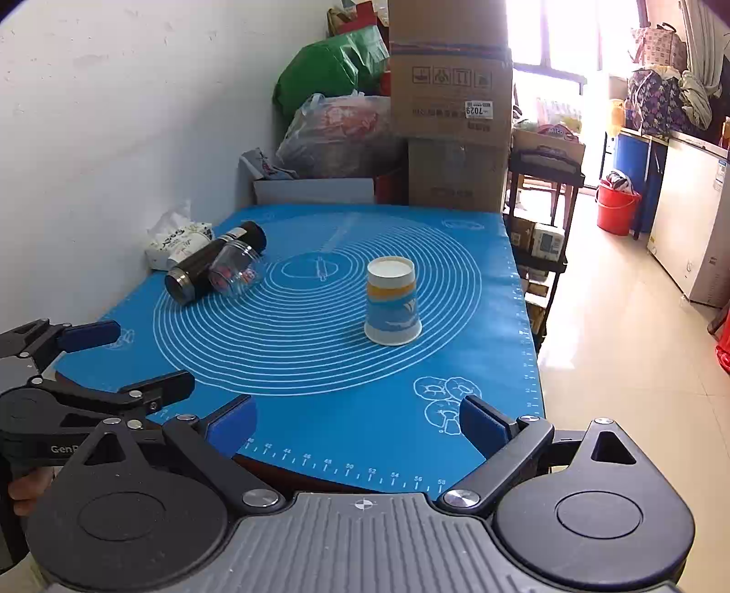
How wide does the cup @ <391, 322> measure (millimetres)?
54 millimetres.
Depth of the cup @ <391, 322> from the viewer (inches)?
14.9 inches.
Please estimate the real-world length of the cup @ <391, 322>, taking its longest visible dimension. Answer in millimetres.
101 millimetres.
